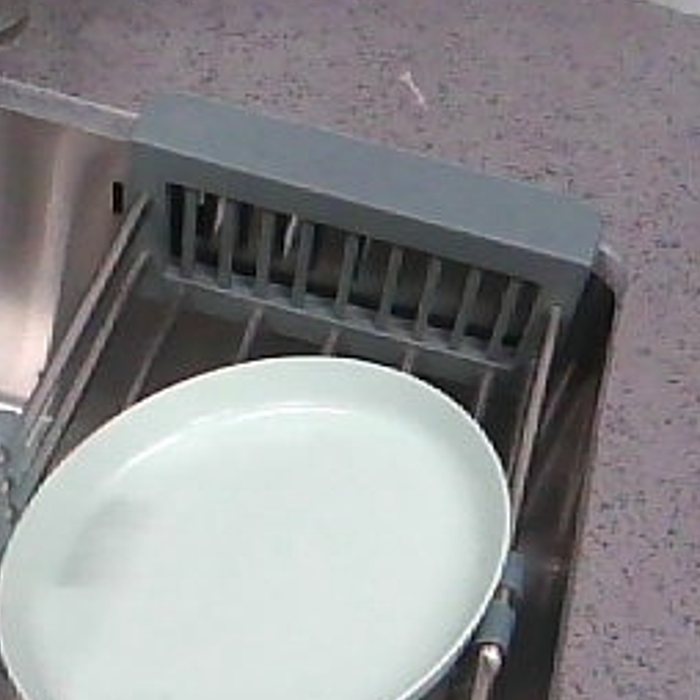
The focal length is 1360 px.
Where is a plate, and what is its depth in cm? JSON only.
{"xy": [263, 555], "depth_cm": 48.7}
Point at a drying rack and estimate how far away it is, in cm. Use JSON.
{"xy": [276, 238], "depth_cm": 57.1}
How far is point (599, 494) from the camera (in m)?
0.467
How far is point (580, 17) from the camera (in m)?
0.636
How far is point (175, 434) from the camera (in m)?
0.527
